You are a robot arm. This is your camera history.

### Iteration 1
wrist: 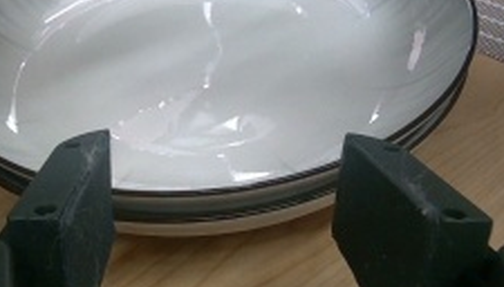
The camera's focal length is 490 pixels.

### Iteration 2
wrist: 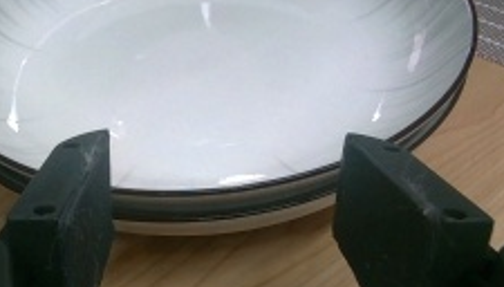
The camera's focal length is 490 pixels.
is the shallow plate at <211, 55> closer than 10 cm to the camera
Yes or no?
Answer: no
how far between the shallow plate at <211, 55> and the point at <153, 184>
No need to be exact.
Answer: ~7 cm
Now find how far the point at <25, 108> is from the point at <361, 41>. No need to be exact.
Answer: ~13 cm
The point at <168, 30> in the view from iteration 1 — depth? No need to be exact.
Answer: ~21 cm
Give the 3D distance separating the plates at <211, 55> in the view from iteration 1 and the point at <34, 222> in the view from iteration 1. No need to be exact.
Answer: ~14 cm
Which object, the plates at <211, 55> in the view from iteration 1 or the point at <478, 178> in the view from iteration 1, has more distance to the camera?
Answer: the plates at <211, 55> in the view from iteration 1
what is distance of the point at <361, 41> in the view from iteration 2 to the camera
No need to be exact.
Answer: ~20 cm
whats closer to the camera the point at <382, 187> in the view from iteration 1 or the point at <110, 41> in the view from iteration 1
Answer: the point at <382, 187> in the view from iteration 1
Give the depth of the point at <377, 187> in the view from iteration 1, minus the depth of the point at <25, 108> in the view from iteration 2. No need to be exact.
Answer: -7 cm
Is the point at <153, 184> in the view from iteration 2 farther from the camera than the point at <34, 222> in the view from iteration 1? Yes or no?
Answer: yes
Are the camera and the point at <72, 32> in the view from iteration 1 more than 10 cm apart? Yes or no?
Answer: yes
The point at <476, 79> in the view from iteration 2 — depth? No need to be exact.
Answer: ~20 cm
